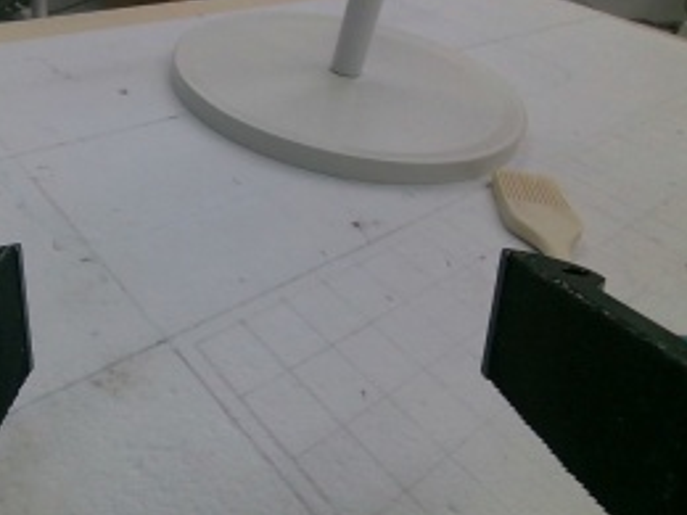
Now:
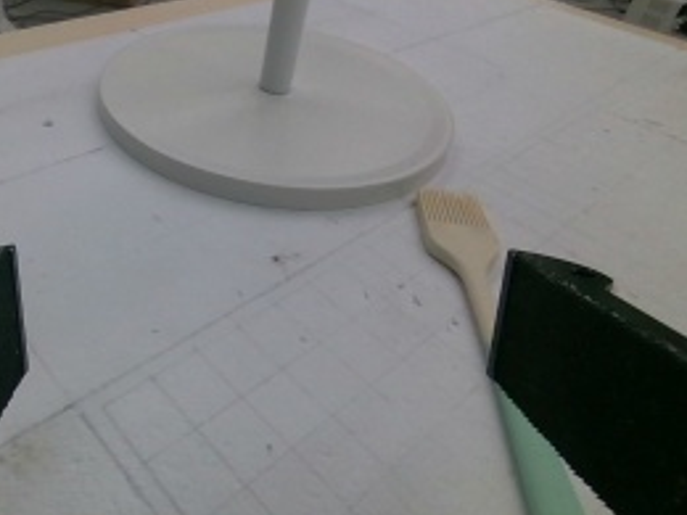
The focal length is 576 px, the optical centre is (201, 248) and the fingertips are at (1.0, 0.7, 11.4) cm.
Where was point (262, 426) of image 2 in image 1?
[355, 373]
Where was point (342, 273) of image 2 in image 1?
[423, 241]
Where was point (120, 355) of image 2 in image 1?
[208, 299]
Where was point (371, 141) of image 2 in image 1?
[445, 124]
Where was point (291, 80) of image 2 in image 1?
[363, 66]
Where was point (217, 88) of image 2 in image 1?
[289, 68]
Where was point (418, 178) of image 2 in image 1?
[493, 160]
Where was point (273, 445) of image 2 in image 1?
[367, 390]
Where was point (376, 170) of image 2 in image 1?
[451, 150]
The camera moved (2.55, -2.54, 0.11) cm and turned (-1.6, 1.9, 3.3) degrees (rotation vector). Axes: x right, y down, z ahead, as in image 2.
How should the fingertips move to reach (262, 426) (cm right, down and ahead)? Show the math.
Match in image 1: (355, 373)
Lens distortion: small
Corrected for the turn = (355, 373) rotated by (1.6, -1.9, -3.3) degrees = (340, 347)
Parallax in y = 347 − 426 = -79 px
Pixels from centre = 347 − 248 = 99 px
Depth = (focal length × move down − pixels from centre × move ahead) ÷ parallax = (576 × (-2.54) − 99 × 0.11) ÷ (-79) = (-1463.04 − 10.89) ÷ (-79) = -1473.93 ÷ (-79) = 18.7 cm
Right of the camera = (x − centre x) × depth ÷ focal length = (262 − 201) × 18.7 ÷ 576 = 2.0 cm
Down from the camera = (y − centre y) × depth ÷ focal length = (426 − 248) × 18.7 ÷ 576 = 5.8 cm
From the fingertips = (right, down, depth) − fingertips = (2.0, 5.8, 18.7) − (1.0, 0.7, 11.4) = (1.0, 5.1, 7.3) cm
If I closed now, would that point be between the fingertips? no
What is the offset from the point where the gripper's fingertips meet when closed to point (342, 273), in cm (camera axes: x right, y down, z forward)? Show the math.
Match in image 1: (423, 241)
Lens distortion: small
Corrected for the turn = (423, 241) rotated by (1.6, -1.9, -3.3) degrees = (400, 213)
Parallax in y = 213 − 273 = -60 px
Pixels from centre = 213 − 248 = -35 px
Depth = (focal length × move down − pixels from centre × move ahead) ÷ parallax = (576 × (-2.54) − (-35) × 0.11) ÷ (-60) = (-1463.04 − (-3.85)) ÷ (-60) = -1459.19 ÷ (-60) = 24.3 cm
Right of the camera = (x − centre x) × depth ÷ focal length = (342 − 201) × 24.3 ÷ 576 = 5.9 cm
Down from the camera = (y − centre y) × depth ÷ focal length = (273 − 248) × 24.3 ÷ 576 = 1.1 cm
From the fingertips = (right, down, depth) − fingertips = (5.9, 1.1, 24.3) − (1.0, 0.7, 11.4) = (4.9, 0.4, 12.9) cm
If I closed now, would that point be between the fingertips? no
